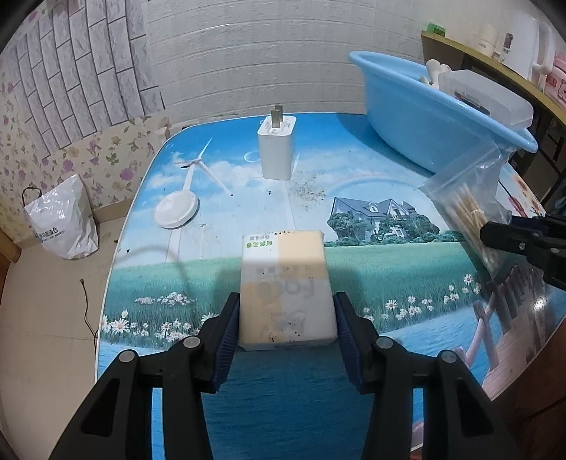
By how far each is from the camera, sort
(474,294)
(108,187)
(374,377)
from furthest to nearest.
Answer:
1. (108,187)
2. (474,294)
3. (374,377)

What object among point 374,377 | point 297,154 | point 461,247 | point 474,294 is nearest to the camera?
point 374,377

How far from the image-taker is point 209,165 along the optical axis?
0.212 m

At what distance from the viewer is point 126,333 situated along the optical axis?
0.365ft

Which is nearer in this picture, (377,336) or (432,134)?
(377,336)

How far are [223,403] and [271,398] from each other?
26 mm

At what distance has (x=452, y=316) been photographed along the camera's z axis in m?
0.112

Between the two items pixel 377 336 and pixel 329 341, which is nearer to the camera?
pixel 377 336

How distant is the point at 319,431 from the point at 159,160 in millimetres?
285

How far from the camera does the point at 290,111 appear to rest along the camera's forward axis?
0.709m

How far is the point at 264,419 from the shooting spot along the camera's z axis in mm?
86

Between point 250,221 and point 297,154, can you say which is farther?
point 297,154

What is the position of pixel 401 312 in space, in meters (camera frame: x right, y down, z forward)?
(0.072, 0.050, 0.119)

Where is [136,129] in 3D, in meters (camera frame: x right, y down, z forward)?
(-0.514, -0.359, 0.621)

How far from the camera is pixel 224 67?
542 mm

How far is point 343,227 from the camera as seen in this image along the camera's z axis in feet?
0.524

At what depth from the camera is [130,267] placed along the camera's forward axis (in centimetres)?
14.2

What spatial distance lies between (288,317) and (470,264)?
0.152 metres

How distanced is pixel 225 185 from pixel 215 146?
74 millimetres

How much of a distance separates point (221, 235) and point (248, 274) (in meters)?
0.055

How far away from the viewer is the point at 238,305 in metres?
0.103

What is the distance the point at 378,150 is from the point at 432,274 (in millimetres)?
150

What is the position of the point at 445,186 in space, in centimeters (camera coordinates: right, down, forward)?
(13.7, -3.9, 15.5)
